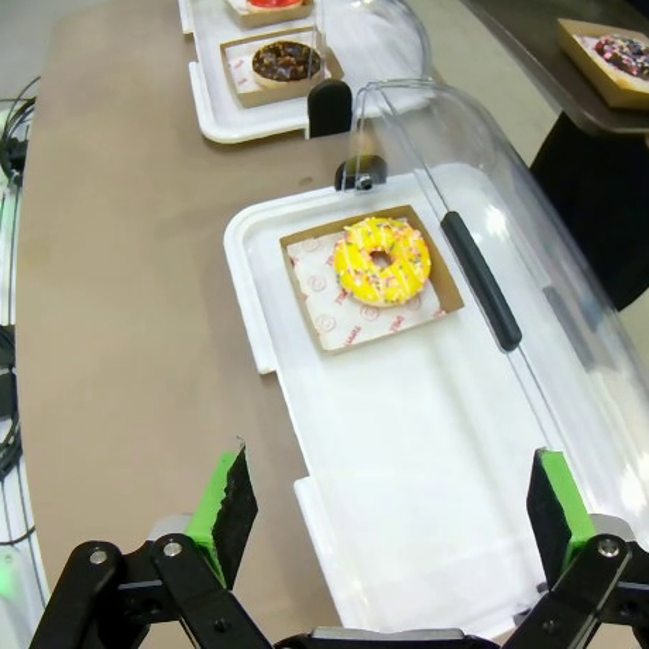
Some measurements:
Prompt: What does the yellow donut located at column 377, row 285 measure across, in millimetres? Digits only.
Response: 91

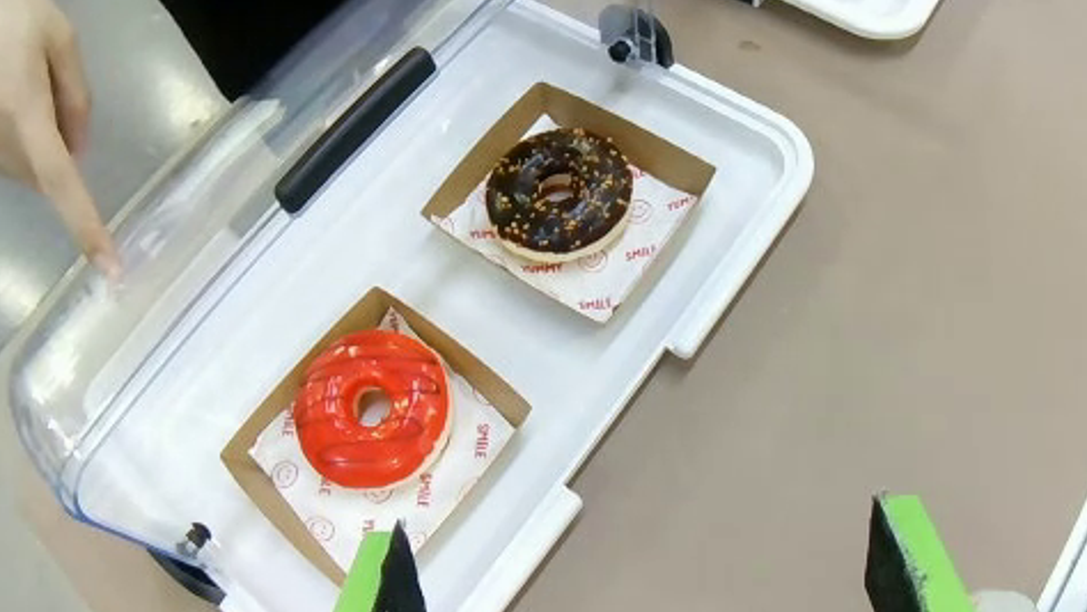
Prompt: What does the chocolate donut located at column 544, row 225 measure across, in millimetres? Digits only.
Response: 91

